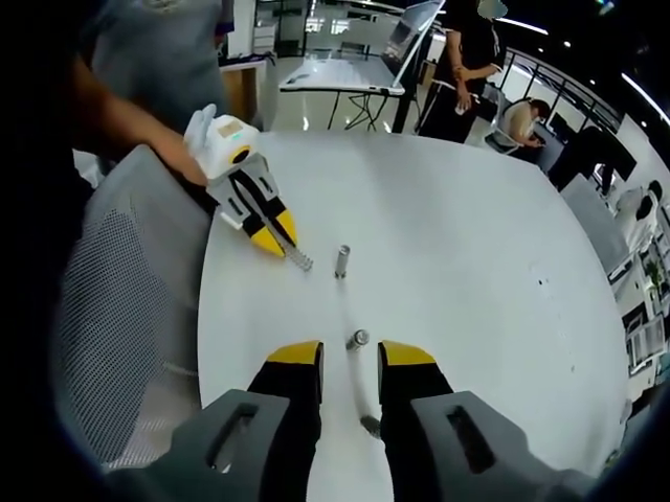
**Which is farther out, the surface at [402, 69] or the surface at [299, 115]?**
The surface at [299, 115]

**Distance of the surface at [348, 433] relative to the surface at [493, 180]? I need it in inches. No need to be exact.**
26 inches

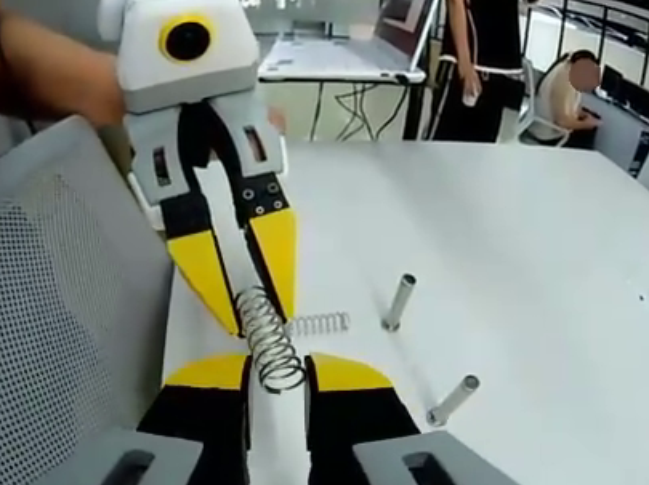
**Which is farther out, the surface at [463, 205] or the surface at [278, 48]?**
The surface at [278, 48]

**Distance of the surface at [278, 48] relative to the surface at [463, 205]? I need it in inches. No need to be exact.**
19 inches

